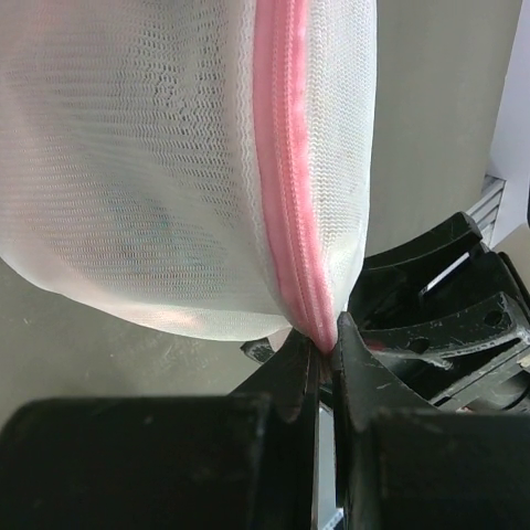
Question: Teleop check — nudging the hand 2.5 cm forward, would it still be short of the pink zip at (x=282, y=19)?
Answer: no

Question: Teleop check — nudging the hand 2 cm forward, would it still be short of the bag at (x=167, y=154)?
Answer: no

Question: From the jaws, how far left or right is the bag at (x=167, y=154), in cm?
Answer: 4.0 cm to the left

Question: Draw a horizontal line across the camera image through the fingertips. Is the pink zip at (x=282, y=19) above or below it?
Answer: above

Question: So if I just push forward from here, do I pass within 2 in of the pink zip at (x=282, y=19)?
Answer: no

